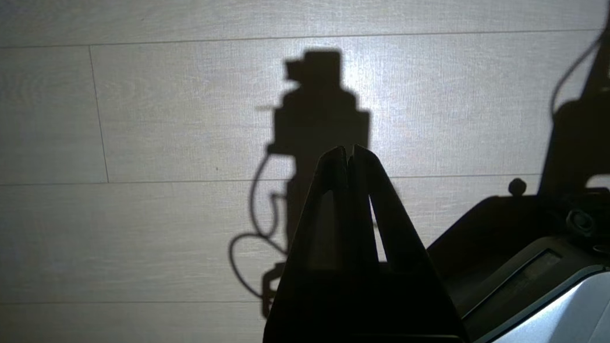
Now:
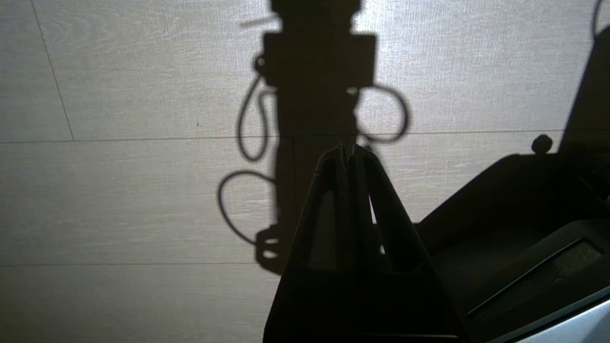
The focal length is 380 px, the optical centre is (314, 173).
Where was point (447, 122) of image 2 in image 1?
[432, 166]
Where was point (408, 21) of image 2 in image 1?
[394, 83]
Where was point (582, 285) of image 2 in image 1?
[546, 284]
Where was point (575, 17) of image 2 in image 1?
[530, 80]
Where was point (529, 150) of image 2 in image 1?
[507, 192]
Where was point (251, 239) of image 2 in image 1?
[259, 276]
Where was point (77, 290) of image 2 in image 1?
[89, 329]
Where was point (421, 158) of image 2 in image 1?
[412, 199]
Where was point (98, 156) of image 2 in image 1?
[128, 197]
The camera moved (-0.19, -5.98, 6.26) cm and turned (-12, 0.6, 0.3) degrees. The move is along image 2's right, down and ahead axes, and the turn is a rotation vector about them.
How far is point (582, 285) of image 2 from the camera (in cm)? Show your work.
Same point in image 1: (546, 284)
Lens distortion: small
Corrected for the turn = (546, 284) rotated by (12, -0.6, -0.3) degrees = (532, 200)
Parallax in y = 200 - 285 = -85 px
Pixels from centre = 200 - 173 = 27 px
Depth = (focal length * move down - pixels from centre * move ahead) / parallax = (380 * (-5.98) - 27 * 6.26) / (-85) = (-2272.4 - 169.02) / (-85) = -2441.42 / (-85) = 28.7 cm
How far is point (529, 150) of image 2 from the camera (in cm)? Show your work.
Same point in image 1: (507, 192)
Lens distortion: small
Corrected for the turn = (507, 192) rotated by (12, -0.6, -0.3) degrees = (504, 111)
Parallax in y = 111 - 150 = -39 px
Pixels from centre = 111 - 173 = -62 px
Depth = (focal length * move down - pixels from centre * move ahead) / parallax = (380 * (-5.98) - (-62) * 6.26) / (-39) = (-2272.4 - (-388.12)) / (-39) = -1884.28 / (-39) = 48.3 cm
